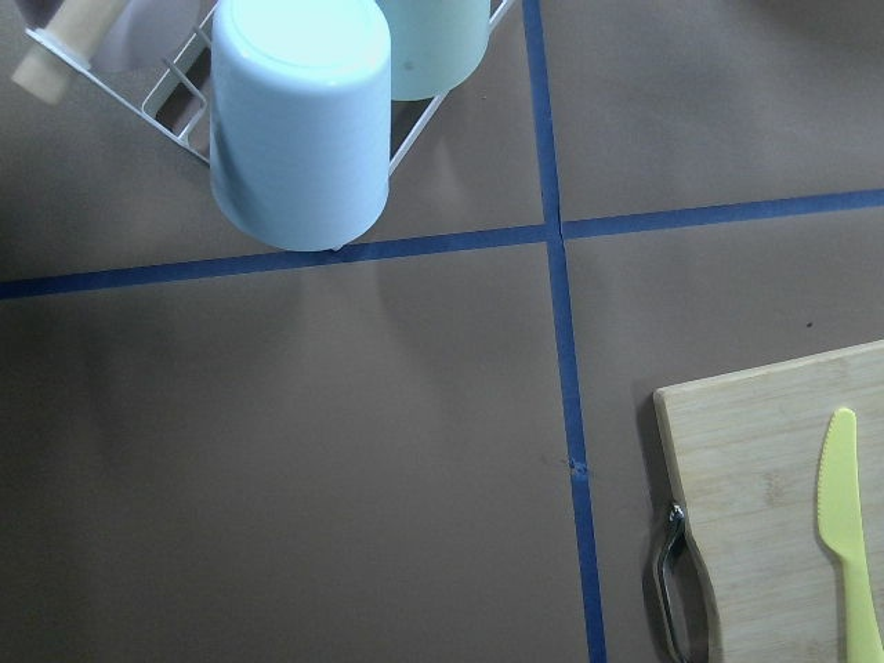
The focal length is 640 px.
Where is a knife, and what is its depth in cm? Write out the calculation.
Position in the image: (839, 517)
Endpoints: (822, 539), (862, 535)
Apparent span = √((862 - 822)² + (539 - 535)²) = 40 px
Real span ≈ 2.2 cm
Depth = focal length × real span / apparent span = 640 × 2.2 / 40 = 35.2 cm
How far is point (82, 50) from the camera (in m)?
0.196
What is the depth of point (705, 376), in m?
0.360
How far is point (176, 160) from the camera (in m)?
0.362
